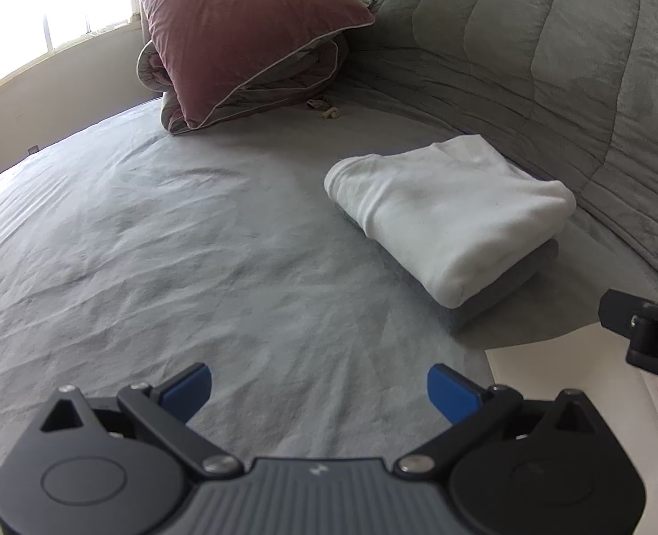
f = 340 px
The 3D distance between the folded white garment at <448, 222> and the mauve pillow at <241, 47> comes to 494 millimeters.
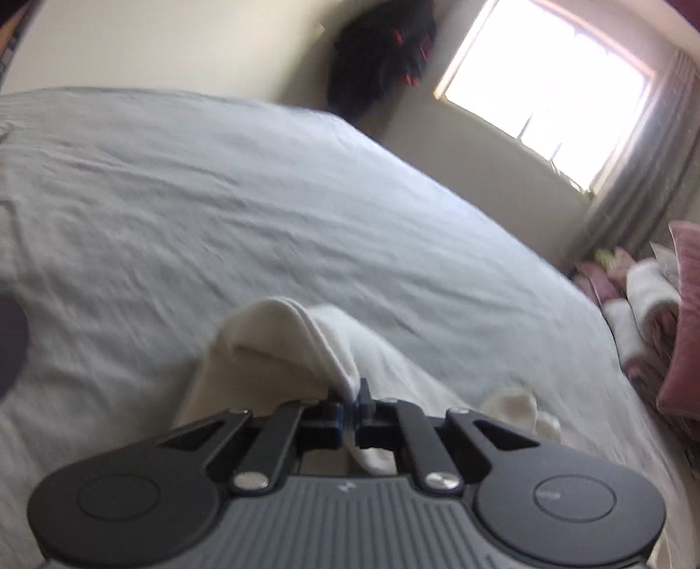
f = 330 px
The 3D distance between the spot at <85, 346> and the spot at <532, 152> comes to 2483 millimeters.
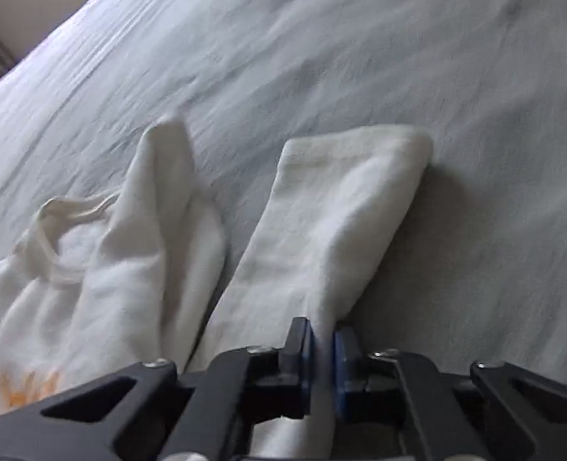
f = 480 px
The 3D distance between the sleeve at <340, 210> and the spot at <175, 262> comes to 80 millimeters.
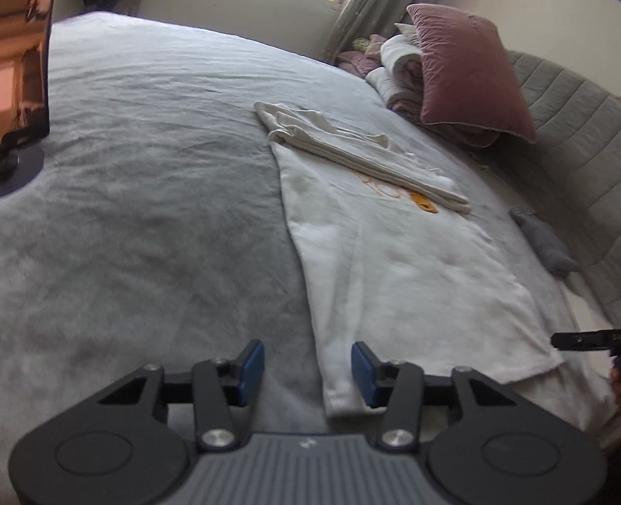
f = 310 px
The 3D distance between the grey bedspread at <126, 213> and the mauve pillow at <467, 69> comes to 1032 millimeters.
